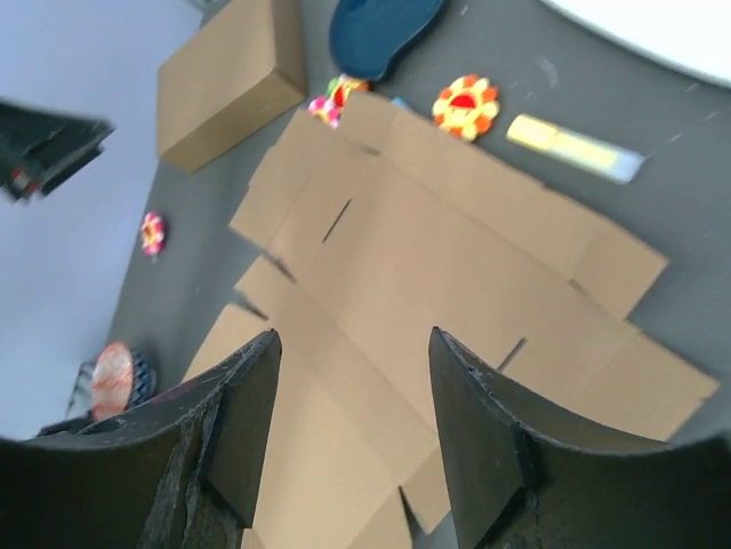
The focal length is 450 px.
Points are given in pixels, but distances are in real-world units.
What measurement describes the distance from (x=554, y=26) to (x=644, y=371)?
324 millimetres

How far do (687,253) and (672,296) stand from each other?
34mm

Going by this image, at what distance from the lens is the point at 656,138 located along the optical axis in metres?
0.355

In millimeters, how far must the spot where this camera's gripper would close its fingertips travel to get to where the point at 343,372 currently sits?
347

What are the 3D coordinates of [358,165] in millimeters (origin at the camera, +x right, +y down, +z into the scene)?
(-9, -134, 531)

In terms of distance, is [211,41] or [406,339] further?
[211,41]

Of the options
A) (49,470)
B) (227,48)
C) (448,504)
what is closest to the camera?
(49,470)

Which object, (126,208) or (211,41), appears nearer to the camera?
(211,41)

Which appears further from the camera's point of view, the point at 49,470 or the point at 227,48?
the point at 227,48

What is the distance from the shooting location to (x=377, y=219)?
1.638ft

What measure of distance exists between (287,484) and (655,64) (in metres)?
0.538

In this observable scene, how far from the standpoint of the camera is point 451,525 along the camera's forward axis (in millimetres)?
389

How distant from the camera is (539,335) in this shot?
37.8cm

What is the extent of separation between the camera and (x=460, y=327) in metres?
0.419

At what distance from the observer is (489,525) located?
0.083 meters

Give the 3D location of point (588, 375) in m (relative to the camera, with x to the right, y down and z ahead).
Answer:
(0.176, 0.077, 0.351)

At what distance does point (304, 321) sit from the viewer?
1.748 feet

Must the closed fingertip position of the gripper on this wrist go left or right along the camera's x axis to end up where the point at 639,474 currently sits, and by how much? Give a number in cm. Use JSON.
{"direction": "right", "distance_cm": 3.1}

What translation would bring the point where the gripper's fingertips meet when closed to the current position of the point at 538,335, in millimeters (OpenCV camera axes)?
(151, 28, 230)

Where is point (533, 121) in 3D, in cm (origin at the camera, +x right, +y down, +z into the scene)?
(15.2, -14.1, 40.1)

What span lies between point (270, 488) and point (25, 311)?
1.763ft

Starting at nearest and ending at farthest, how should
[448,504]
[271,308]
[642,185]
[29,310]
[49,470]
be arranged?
[49,470] < [642,185] < [448,504] < [271,308] < [29,310]

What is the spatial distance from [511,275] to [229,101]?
0.444 metres

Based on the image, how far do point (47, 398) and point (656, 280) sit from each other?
92.9cm

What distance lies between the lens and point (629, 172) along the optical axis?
13.86 inches

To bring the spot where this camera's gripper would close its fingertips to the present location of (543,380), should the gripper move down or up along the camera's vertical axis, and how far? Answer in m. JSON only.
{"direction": "down", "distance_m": 0.064}

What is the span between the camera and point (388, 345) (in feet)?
1.510
